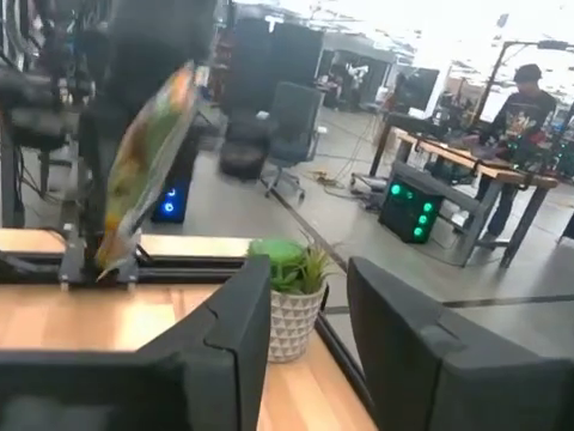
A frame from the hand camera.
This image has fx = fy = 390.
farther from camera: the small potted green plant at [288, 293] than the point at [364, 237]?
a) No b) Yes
a
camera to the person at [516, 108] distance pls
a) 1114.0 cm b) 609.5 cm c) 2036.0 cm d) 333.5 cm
d
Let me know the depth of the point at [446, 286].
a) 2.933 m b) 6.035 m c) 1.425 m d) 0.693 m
a
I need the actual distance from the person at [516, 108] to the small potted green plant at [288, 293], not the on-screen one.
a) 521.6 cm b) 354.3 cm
b
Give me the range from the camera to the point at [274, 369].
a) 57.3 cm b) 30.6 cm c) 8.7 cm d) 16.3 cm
a
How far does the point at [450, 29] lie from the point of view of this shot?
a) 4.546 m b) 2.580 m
a
